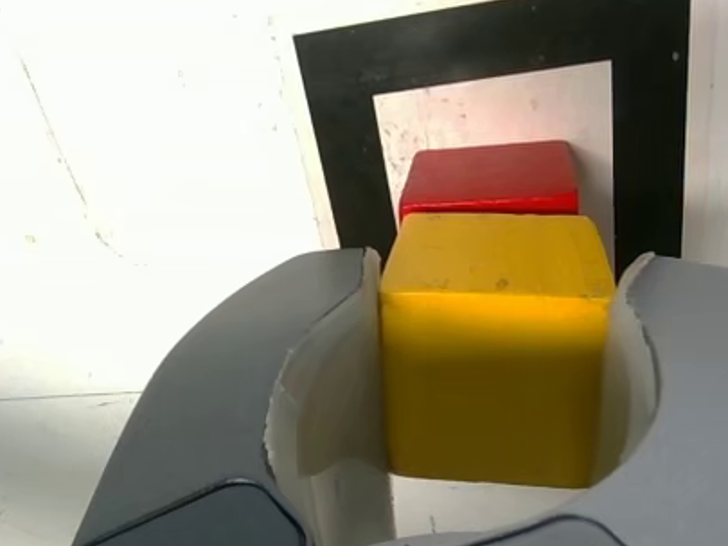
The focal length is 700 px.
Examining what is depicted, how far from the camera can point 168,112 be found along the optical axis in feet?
0.666

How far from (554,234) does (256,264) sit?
0.367ft

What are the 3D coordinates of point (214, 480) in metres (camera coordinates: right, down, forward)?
(-0.016, 0.022, 0.074)

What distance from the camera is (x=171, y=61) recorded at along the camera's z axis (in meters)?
0.196

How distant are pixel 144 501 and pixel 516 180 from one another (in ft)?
0.389

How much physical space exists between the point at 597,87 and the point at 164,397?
140mm

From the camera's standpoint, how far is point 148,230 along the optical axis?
222 mm

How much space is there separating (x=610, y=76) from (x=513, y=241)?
2.89 inches

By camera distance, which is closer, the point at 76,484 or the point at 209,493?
the point at 209,493

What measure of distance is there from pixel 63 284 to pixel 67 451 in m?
0.080

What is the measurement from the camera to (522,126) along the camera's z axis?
188 mm

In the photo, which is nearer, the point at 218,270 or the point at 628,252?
the point at 628,252

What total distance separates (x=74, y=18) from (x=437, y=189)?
111mm

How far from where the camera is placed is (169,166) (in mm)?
211

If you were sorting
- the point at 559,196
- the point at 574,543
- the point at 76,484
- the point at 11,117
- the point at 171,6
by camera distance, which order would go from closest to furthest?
the point at 574,543, the point at 559,196, the point at 171,6, the point at 11,117, the point at 76,484

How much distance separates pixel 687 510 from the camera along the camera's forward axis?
0.198 feet

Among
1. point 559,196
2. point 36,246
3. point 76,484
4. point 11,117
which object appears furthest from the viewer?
point 76,484

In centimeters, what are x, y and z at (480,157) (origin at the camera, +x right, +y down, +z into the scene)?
(3.0, -3.0, 18.5)

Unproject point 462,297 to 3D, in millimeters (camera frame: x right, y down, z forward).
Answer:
(16, 4, 112)

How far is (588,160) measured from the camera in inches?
7.45

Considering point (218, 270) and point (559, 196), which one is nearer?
point (559, 196)

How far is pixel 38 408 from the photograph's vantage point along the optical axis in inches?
10.52

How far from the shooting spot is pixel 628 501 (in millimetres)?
62
